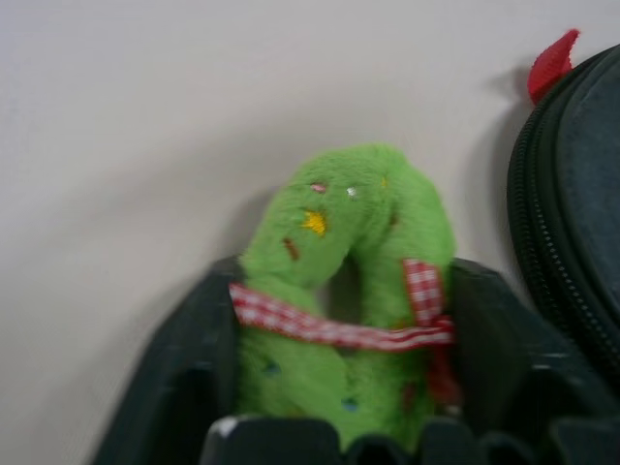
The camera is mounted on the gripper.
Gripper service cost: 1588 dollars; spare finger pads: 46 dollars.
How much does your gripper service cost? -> 1588 dollars
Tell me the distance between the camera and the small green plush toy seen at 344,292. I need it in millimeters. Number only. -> 110
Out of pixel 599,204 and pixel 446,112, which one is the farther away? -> pixel 446,112
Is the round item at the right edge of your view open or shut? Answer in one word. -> Shut
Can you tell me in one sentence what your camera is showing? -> A green plush ring with a checked ribbon sits between my dark gripper fingers above a pale surface, with part of a dark round zip-up case at the right.
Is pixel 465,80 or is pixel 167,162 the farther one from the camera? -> pixel 465,80
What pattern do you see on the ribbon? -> Red and white checks
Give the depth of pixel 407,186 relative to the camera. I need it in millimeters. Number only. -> 97
